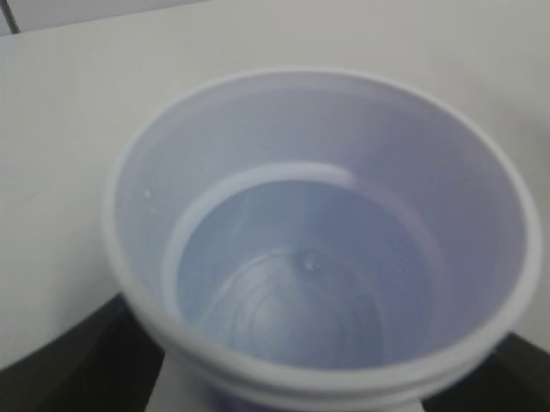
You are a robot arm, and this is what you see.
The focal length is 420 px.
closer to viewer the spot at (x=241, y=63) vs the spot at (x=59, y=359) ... spot at (x=59, y=359)
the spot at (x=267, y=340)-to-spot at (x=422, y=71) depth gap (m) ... 0.118
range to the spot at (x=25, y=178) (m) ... 0.191
